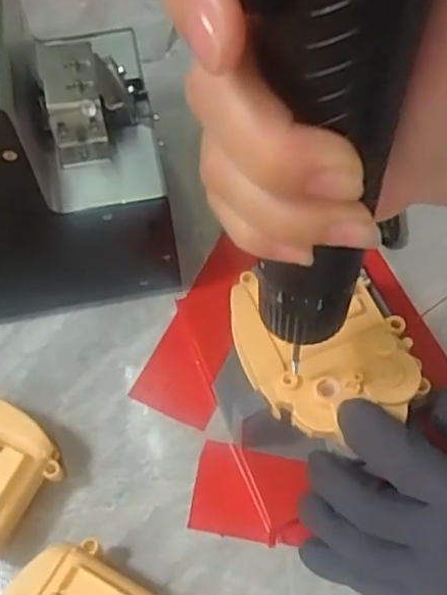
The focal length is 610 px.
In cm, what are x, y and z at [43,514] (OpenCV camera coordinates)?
(-9.2, 11.3, 29.9)

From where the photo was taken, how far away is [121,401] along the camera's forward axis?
32.9 centimetres

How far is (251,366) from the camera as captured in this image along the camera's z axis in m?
0.278

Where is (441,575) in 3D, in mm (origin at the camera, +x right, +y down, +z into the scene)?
(91, 117, 240)

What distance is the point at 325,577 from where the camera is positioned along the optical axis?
274 mm

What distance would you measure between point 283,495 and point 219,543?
3.9cm

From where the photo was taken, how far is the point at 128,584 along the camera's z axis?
0.838 feet

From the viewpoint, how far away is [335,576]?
270mm

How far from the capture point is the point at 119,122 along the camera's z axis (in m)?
0.327

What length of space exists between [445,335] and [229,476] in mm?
148

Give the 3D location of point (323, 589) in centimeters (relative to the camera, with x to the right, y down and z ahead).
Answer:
(4.8, 14.1, 27.5)

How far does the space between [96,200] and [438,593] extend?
0.774ft

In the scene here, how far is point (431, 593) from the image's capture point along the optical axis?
244 mm

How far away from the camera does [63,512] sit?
11.78 inches

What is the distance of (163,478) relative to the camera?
307 millimetres
